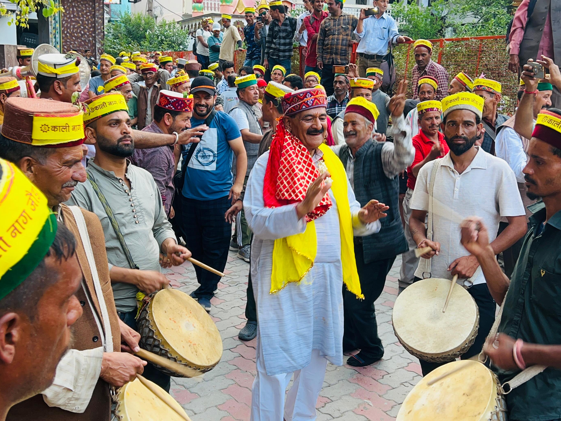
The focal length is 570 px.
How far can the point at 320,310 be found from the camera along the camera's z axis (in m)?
3.74

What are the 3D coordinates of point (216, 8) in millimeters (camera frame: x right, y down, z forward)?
(-6128, -19281, 54187)

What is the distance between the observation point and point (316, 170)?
3.68 meters

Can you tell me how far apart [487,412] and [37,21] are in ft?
88.1

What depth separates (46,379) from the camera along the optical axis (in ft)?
4.43

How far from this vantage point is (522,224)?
398 cm

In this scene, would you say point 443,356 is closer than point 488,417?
No

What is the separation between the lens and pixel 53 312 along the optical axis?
1.33 m

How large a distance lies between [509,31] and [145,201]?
6851mm

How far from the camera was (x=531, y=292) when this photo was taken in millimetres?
2565

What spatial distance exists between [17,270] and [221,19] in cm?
1793

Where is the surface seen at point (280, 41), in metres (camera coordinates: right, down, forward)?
(0.00, -4.02, 13.56)

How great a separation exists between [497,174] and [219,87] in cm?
912

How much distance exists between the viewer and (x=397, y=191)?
4.90m

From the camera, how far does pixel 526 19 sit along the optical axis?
785 centimetres

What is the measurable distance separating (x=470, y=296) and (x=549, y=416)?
1.16m

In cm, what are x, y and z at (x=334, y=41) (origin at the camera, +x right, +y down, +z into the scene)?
(110, -342, 1157)

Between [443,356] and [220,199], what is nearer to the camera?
[443,356]

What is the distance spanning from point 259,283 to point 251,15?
13.9 metres

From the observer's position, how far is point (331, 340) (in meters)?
3.71

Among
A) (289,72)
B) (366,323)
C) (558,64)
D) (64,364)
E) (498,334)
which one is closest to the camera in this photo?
(64,364)

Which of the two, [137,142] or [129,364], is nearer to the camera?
[129,364]

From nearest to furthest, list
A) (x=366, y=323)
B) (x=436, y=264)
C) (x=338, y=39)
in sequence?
1. (x=436, y=264)
2. (x=366, y=323)
3. (x=338, y=39)
